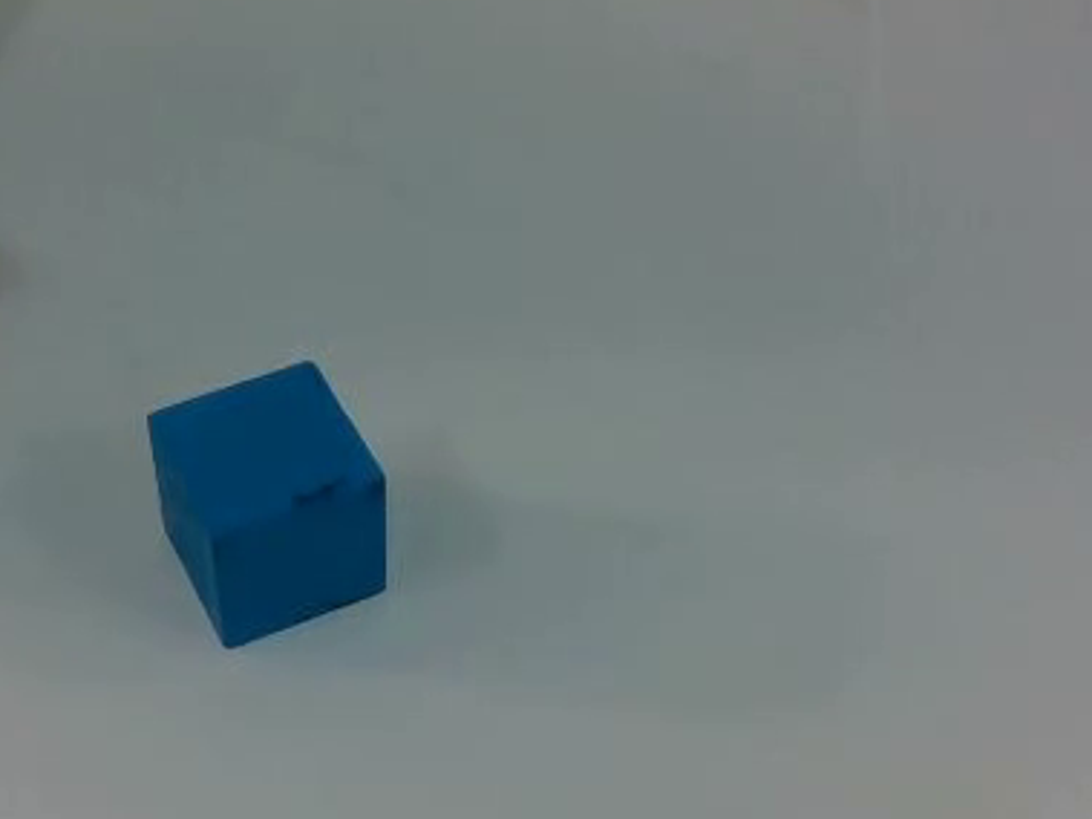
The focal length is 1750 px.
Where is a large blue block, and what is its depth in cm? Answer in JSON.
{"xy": [266, 506], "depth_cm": 45.2}
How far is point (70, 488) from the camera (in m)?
0.52
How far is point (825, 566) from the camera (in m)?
0.50
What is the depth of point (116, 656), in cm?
48.2
